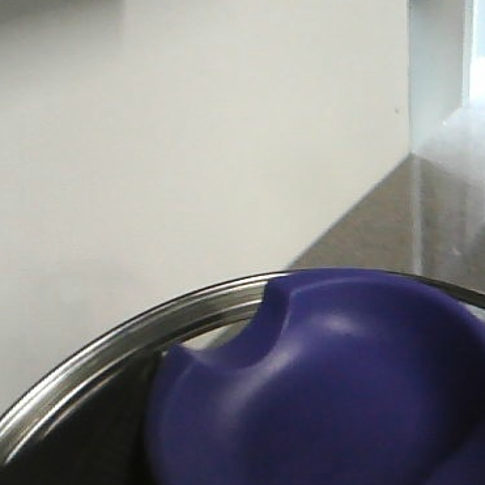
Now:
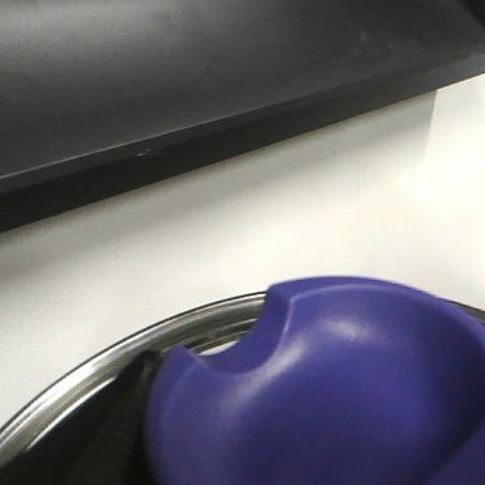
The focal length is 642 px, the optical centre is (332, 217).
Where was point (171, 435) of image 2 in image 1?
on the gripper
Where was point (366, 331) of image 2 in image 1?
moved
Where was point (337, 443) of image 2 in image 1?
moved
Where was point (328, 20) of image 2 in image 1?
out of view
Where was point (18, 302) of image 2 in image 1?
out of view
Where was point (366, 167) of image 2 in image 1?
[11, 63]
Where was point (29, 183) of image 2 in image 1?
out of view
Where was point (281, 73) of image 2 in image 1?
out of view
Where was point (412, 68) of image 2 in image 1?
out of view
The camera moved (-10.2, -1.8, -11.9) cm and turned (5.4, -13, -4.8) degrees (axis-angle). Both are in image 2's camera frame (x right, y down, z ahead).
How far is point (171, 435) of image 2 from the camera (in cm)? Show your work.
Match in image 1: it moves with the camera, so can't triangulate
Depth by eye ≈ 9.3 cm
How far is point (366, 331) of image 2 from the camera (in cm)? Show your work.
Match in image 1: it moved, so can't triangulate
Depth by eye ≈ 11.5 cm
